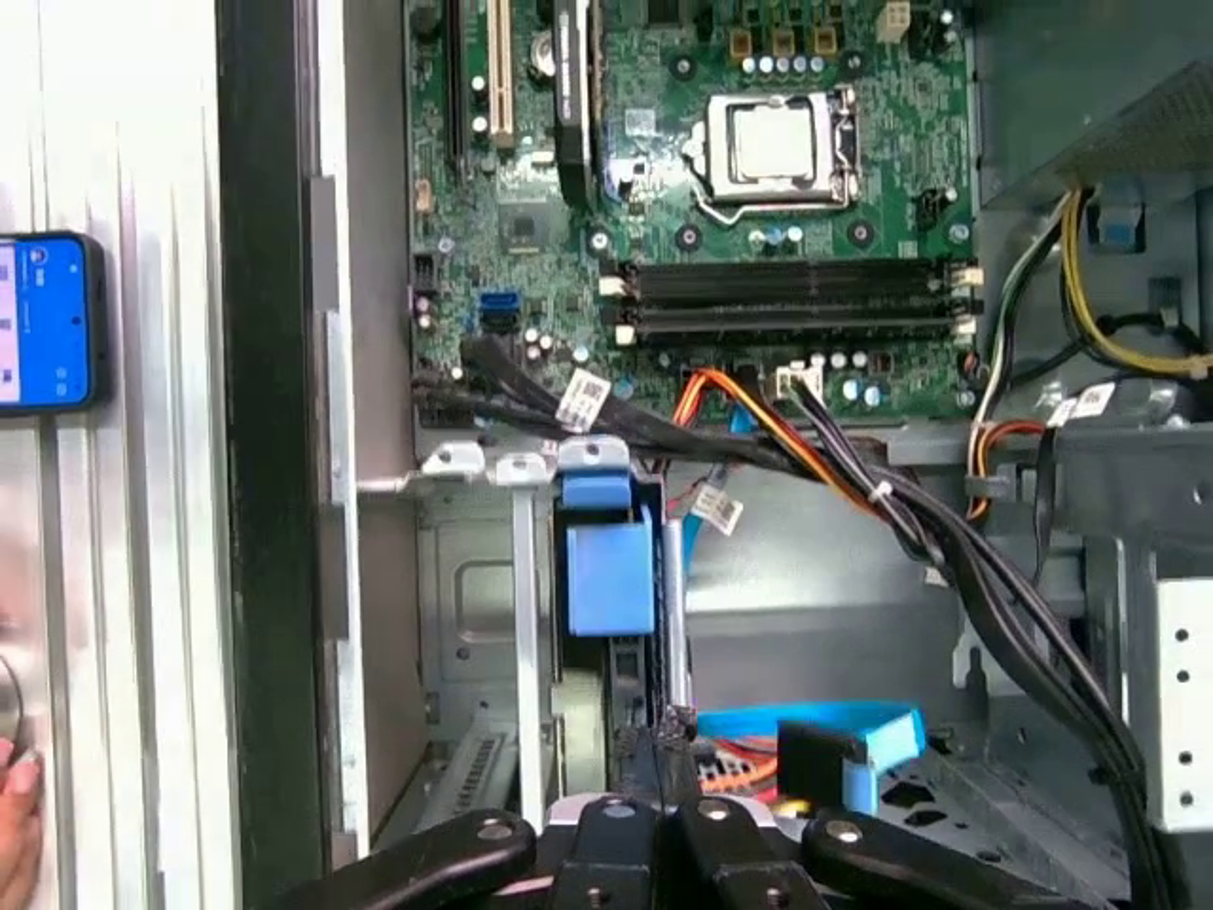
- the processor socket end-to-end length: 75 mm
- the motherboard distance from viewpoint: 324 mm
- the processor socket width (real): 49 mm
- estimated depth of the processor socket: 320 mm
